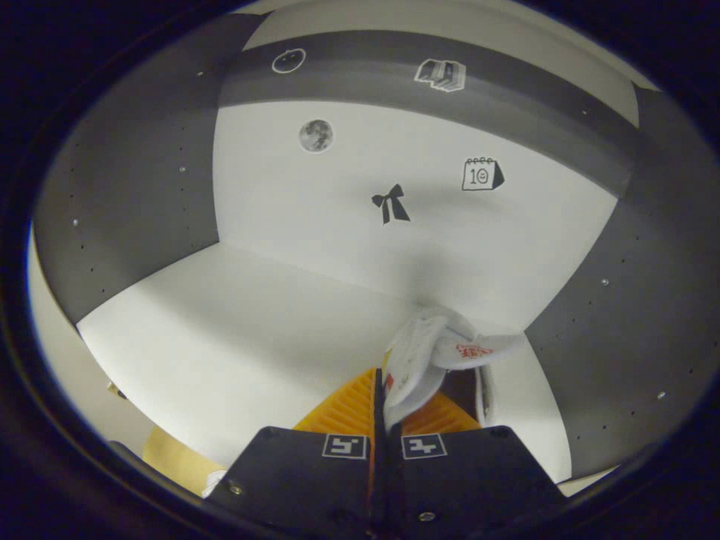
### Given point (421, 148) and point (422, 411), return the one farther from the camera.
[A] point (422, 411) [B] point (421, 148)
B

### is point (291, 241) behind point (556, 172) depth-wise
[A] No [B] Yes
B

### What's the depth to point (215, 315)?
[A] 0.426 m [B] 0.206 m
B

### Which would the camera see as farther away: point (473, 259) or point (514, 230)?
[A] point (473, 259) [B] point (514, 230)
A

